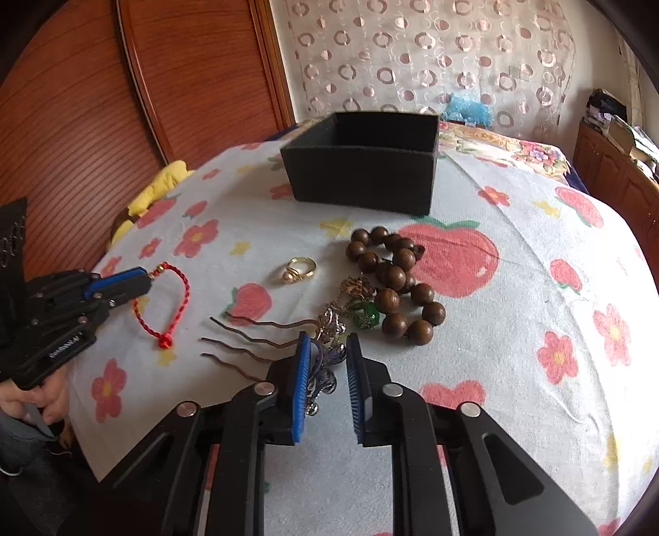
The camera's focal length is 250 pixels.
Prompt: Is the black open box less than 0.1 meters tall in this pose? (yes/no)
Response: Yes

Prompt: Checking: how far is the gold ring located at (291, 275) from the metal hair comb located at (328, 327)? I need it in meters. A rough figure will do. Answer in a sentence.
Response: Measured in 3D, the distance from the gold ring located at (291, 275) to the metal hair comb located at (328, 327) is 0.06 meters.

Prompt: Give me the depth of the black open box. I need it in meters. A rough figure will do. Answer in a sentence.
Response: The black open box sits 0.17 meters from the camera.

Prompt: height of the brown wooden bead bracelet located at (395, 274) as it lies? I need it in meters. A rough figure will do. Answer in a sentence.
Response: In this pose, the height of the brown wooden bead bracelet located at (395, 274) is 0.02 meters.

